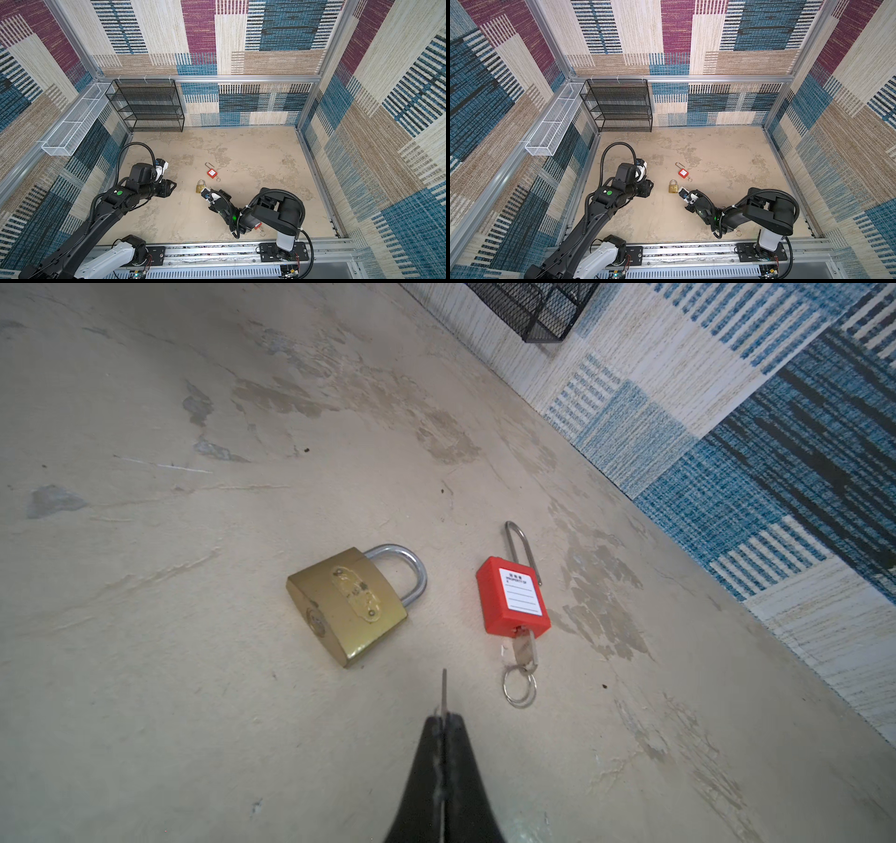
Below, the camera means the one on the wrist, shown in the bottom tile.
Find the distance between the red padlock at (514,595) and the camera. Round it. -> Approximately 20 cm.
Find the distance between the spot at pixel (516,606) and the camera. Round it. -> Approximately 20 cm.
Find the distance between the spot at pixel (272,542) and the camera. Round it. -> Approximately 17 cm.
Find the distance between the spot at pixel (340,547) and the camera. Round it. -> Approximately 19 cm.
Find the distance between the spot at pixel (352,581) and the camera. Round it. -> Approximately 16 cm.
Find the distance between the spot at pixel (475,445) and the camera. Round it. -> Approximately 34 cm.
